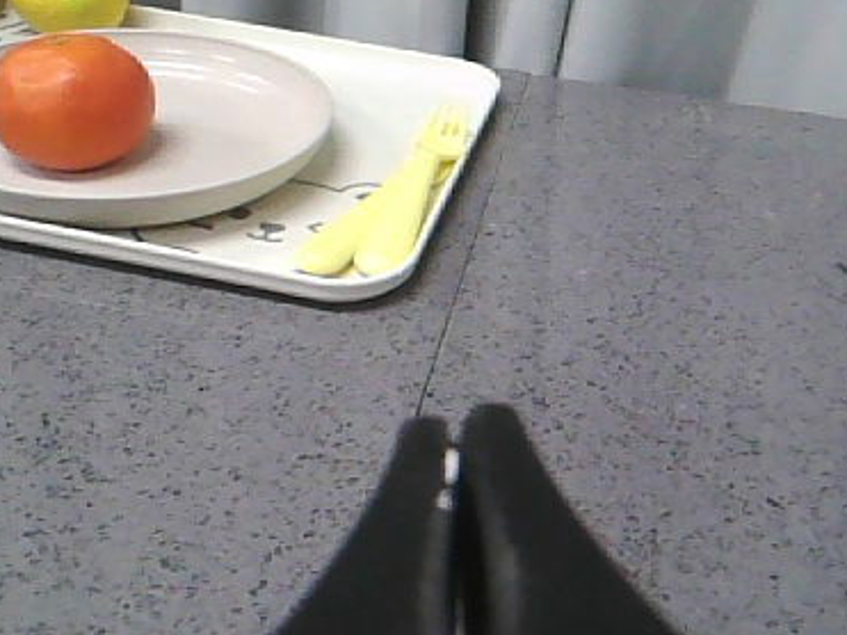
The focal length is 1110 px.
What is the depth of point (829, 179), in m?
0.60
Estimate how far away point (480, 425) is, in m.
0.11
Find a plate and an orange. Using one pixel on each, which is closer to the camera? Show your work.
Plate: pixel (243, 117), depth: about 60.7 cm
Orange: pixel (71, 99), depth: about 49.9 cm
Compare the depths: 49.9 < 60.7
Closer: orange
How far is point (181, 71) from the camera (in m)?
0.64
